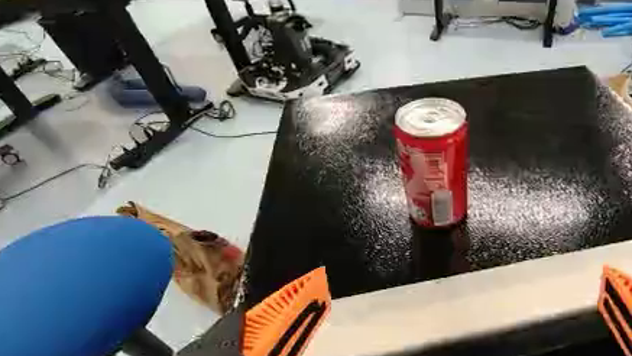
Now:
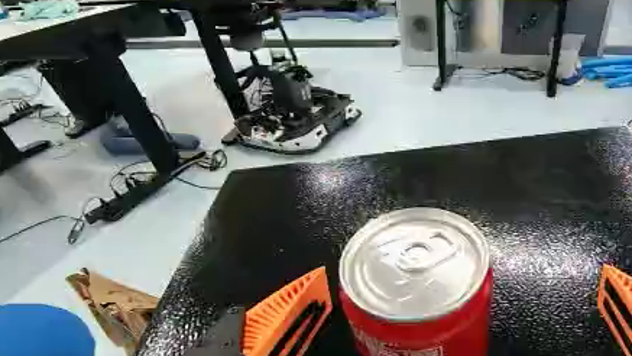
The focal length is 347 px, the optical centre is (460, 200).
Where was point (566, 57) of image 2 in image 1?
[563, 5]
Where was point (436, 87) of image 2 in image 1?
[433, 37]
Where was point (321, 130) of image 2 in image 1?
[323, 81]
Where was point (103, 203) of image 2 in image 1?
[126, 151]
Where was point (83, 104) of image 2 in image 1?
[85, 58]
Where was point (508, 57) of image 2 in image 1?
[505, 4]
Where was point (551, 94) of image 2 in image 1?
[548, 44]
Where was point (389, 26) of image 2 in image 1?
out of view
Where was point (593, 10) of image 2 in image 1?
out of view
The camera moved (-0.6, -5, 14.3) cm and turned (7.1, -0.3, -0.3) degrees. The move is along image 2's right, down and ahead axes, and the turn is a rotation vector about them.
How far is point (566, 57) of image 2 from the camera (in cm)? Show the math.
In image 1: (563, 5)
Lens distortion: small
Corrected for the turn = (563, 5) rotated by (-7.1, 0.3, 0.3) degrees = (560, 58)
Parallax in x = 560 - 566 = -6 px, too small to triangulate
Estimated depth ≈ 269.2 cm
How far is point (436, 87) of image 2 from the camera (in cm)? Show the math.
In image 1: (433, 37)
Lens distortion: small
Corrected for the turn = (433, 37) rotated by (-7.1, 0.3, 0.3) degrees = (437, 87)
Parallax in x = 437 - 436 = 1 px, too small to triangulate
Estimated depth ≈ 265.8 cm
